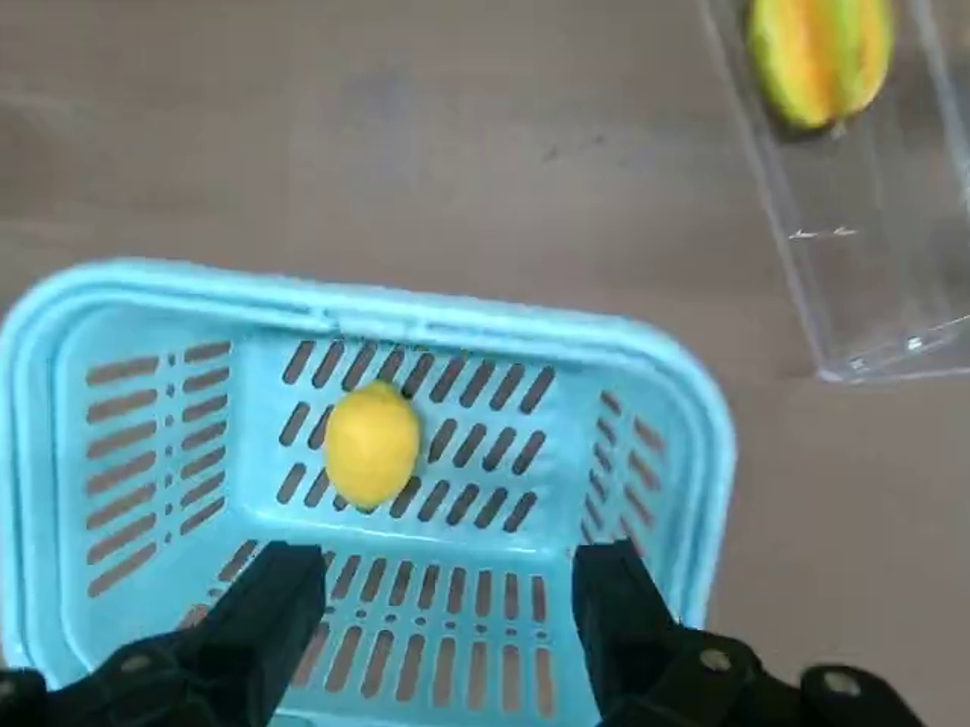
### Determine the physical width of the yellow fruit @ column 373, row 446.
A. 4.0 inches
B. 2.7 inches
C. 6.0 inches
B

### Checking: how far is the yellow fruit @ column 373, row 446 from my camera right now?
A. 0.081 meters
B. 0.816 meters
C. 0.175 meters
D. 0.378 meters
D

